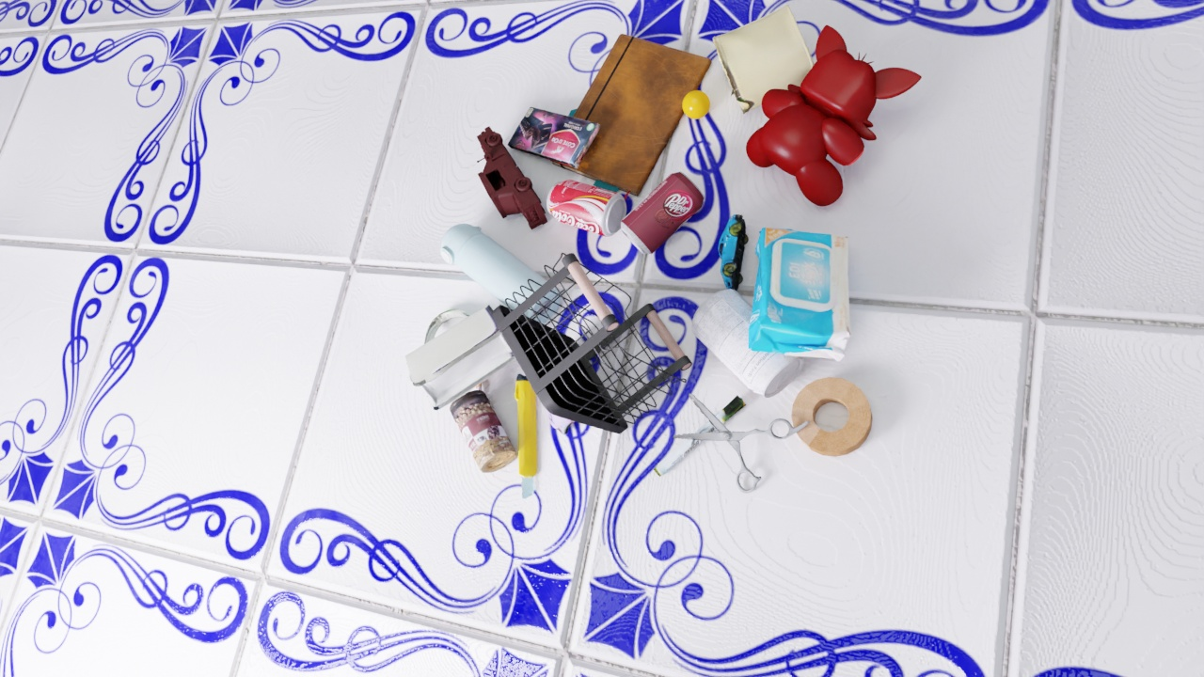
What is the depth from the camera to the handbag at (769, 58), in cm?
121.3
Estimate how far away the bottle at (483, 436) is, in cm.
120.1
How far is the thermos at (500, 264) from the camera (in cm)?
126.6
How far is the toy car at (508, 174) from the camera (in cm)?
130.9
